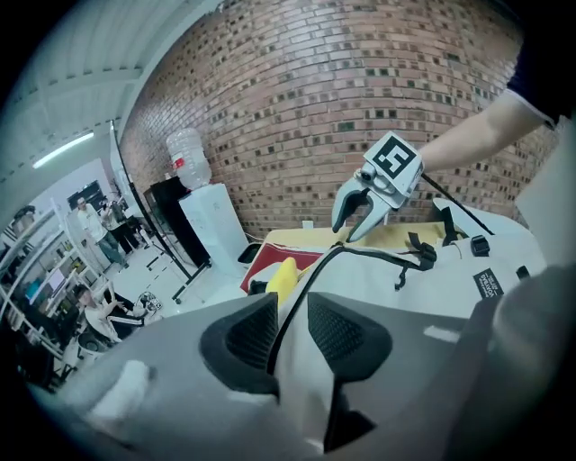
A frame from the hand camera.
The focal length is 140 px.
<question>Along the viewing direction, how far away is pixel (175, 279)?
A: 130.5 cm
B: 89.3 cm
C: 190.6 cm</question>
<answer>A</answer>
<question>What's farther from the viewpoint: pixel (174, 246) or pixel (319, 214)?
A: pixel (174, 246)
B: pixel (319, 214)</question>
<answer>A</answer>
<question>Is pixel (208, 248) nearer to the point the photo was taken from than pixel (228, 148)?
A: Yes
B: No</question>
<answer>B</answer>
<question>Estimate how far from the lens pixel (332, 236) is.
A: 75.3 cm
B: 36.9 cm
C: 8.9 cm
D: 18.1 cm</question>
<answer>B</answer>
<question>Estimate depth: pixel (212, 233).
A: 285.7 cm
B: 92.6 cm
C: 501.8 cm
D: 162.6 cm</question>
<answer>B</answer>
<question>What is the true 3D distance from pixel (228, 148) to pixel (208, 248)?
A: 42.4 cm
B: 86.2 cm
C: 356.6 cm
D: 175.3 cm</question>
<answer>B</answer>
